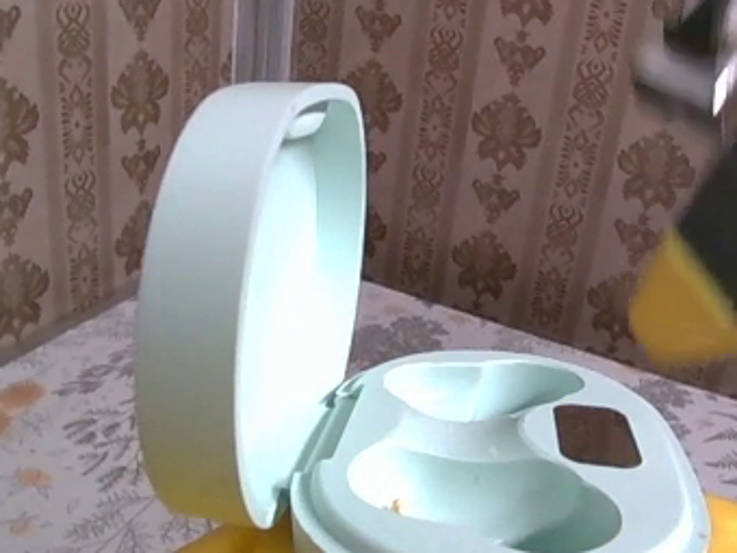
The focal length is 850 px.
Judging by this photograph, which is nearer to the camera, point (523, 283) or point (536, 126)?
point (536, 126)

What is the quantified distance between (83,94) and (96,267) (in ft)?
0.505

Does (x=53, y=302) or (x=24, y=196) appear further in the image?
(x=53, y=302)

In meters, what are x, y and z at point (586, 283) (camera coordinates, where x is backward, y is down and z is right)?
(-0.777, 0.006, 0.205)

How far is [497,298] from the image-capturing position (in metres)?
0.830

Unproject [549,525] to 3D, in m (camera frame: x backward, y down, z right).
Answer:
(-0.079, 0.023, 0.017)

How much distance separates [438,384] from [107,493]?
1.582 feet

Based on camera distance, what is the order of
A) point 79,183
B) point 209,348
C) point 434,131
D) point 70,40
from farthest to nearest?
point 434,131 > point 79,183 > point 70,40 > point 209,348

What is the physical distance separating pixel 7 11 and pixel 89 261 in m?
0.225

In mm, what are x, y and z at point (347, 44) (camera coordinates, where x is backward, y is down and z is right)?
(-809, -222, -19)

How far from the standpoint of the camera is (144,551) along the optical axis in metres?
0.496

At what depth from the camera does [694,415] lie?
654mm

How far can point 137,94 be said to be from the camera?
0.741 metres

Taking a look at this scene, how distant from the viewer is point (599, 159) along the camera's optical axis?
72.8 cm

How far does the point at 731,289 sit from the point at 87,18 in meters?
0.565

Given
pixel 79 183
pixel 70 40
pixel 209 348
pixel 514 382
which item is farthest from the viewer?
pixel 79 183

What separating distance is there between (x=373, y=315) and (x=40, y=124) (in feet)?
1.004

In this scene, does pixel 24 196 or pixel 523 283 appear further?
pixel 523 283

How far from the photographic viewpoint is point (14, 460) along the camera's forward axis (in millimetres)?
556

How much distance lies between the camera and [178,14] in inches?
29.60

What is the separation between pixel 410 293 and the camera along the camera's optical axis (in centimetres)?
87.8

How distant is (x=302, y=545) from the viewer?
0.073 metres
